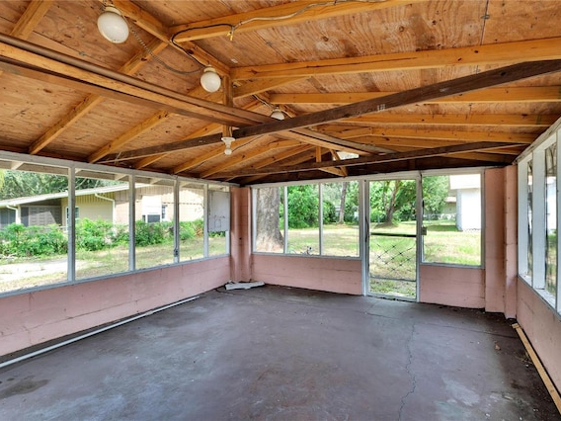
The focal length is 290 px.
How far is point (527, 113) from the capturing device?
8.48 ft

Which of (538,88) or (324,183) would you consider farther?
(324,183)

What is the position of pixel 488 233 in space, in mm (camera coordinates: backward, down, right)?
(-4543, 372, 3332)

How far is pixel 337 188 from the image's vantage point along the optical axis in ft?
19.6

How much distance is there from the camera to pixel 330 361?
10.2 ft

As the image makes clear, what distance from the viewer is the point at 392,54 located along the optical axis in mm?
1926

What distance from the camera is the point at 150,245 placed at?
5201 millimetres

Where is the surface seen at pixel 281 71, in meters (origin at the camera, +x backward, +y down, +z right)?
(-2.35, -1.13, 0.02)

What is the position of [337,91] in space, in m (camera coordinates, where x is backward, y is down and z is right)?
(-2.74, -1.13, 0.54)

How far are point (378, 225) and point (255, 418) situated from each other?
4077mm

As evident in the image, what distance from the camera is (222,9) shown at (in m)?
1.78

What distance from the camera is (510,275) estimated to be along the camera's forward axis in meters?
4.25

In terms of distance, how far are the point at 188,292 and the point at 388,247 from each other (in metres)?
3.96

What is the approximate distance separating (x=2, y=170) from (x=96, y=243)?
142 cm

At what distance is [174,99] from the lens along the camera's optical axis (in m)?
2.27

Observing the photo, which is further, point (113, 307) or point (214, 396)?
point (113, 307)

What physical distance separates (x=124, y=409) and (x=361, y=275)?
4.26 metres

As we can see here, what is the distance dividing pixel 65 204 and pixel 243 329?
3020mm

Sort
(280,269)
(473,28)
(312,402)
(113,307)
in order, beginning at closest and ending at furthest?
(473,28) < (312,402) < (113,307) < (280,269)

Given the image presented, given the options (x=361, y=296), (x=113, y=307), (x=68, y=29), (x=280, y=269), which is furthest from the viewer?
(x=280, y=269)

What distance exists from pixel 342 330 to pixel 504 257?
2.82 metres

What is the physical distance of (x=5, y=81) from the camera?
8.28 ft

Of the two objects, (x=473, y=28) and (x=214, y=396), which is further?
(x=214, y=396)
